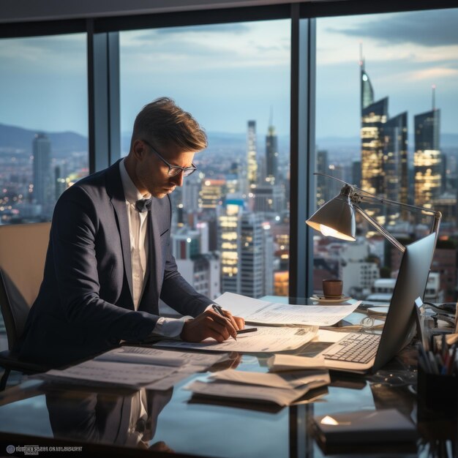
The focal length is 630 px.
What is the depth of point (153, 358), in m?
1.516
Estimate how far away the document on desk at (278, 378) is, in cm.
134.0
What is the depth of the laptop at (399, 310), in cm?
152.8
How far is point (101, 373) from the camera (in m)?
1.375
